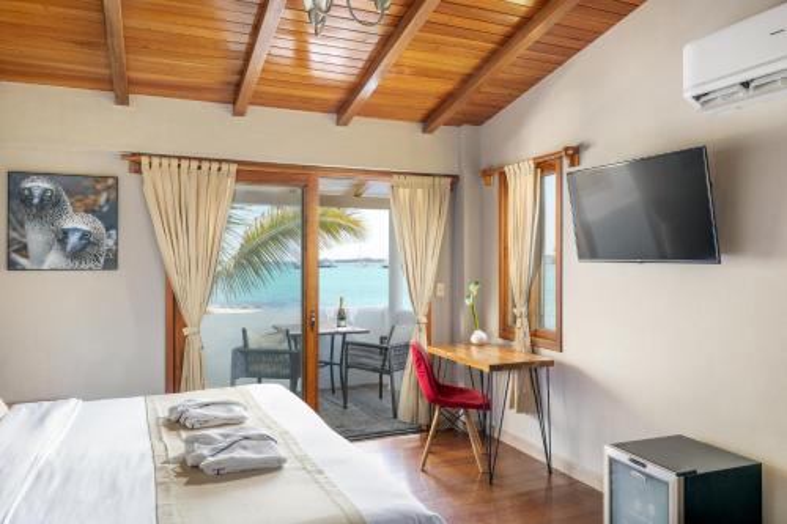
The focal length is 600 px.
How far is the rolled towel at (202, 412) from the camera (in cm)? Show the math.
Edges: (167, 414), (247, 414)
Real size ≈ 34.6 cm
Apparent size = 247 − 167 = 80 px
Distance from the camera = focal length × real size / apparent size = 600 × 34.6 / 80 = 259.5 cm
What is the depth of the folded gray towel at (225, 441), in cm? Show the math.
Edges: (183, 458), (267, 432)
Real size ≈ 32.0 cm
Apparent size = √((267 − 183)² + (458 − 432)²) = 88 px
Distance from the camera = focal length × real size / apparent size = 600 × 32.0 / 88 = 218.2 cm
